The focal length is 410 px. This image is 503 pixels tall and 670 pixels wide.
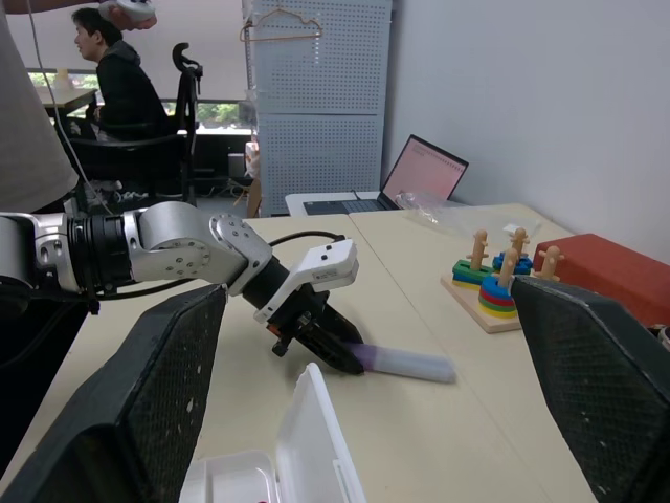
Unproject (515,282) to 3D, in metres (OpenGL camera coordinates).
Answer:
(0.046, -0.007, -0.100)

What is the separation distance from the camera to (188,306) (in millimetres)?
82

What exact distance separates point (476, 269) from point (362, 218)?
0.29 meters

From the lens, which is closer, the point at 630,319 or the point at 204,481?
the point at 630,319

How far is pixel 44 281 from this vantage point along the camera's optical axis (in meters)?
0.31

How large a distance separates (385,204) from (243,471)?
1006 mm

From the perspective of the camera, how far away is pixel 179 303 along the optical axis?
8.4 centimetres

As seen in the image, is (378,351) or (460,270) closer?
(378,351)

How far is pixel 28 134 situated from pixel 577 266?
0.86 metres

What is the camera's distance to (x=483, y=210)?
0.83m

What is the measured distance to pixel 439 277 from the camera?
1.963 feet

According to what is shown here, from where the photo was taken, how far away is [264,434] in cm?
34.2

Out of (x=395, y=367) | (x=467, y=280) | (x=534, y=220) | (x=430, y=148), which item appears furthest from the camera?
(x=430, y=148)

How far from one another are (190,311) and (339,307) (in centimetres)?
44.4

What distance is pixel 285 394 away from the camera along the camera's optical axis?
0.38 meters

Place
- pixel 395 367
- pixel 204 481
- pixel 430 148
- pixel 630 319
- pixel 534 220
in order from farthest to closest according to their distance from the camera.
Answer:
pixel 430 148 → pixel 534 220 → pixel 395 367 → pixel 204 481 → pixel 630 319

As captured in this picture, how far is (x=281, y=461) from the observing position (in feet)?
1.01

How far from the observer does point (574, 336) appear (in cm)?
7.6

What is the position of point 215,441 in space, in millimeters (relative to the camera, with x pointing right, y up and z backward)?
(-92, -154, -334)

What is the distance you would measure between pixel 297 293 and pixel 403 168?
35.47 inches

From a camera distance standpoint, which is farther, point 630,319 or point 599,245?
point 599,245

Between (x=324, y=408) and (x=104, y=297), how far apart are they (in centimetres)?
21.4

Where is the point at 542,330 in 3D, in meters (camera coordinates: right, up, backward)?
(0.046, -0.017, -0.088)
